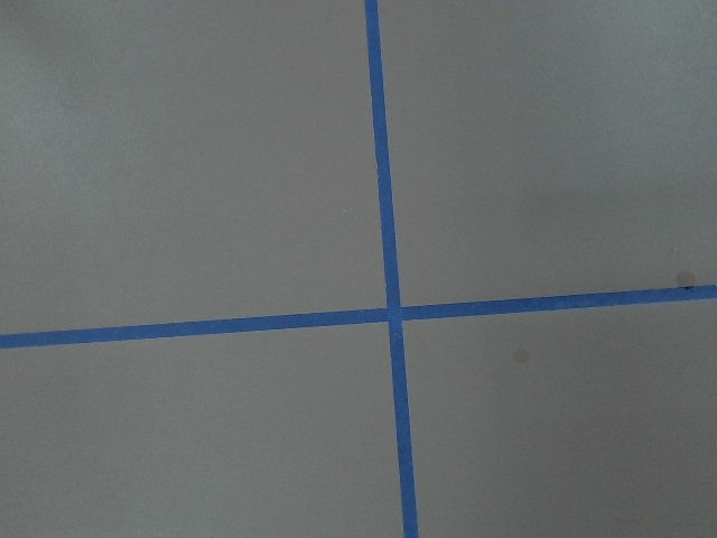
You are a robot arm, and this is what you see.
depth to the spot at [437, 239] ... 38.4 centimeters
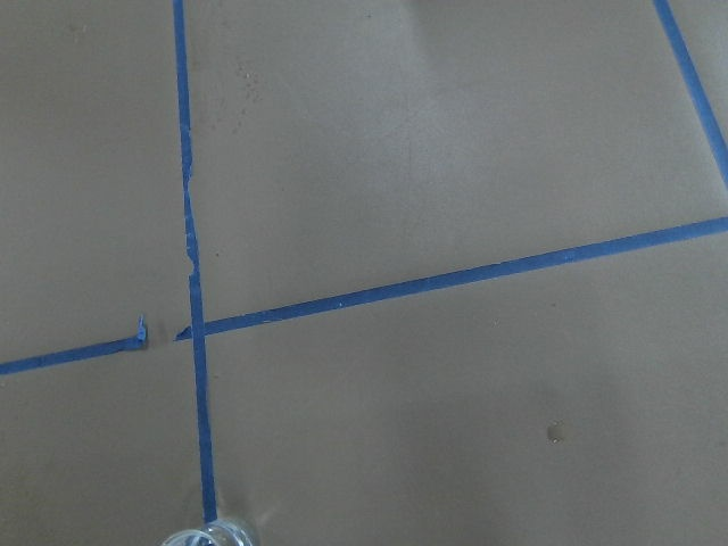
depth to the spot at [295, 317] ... 39.6 centimeters
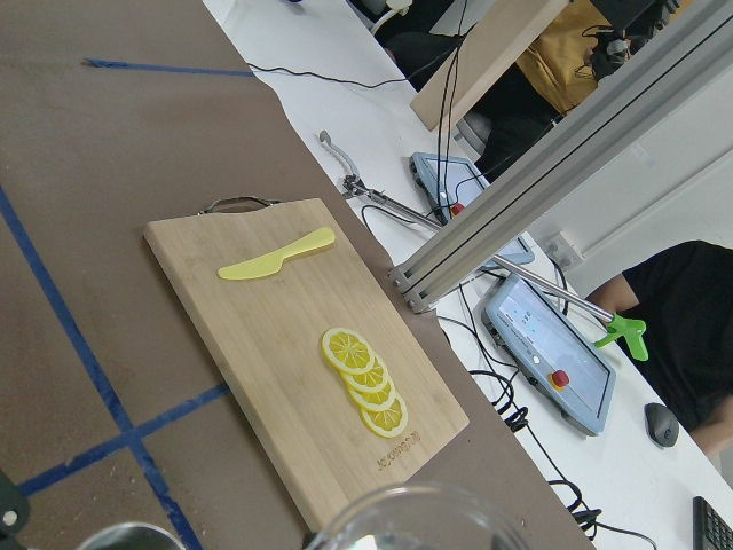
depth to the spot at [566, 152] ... 52.1 centimeters
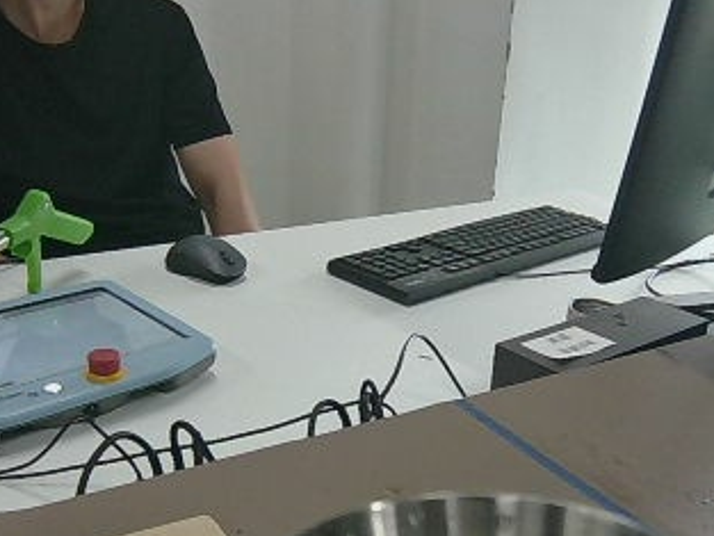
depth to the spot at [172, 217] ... 161.5 centimeters
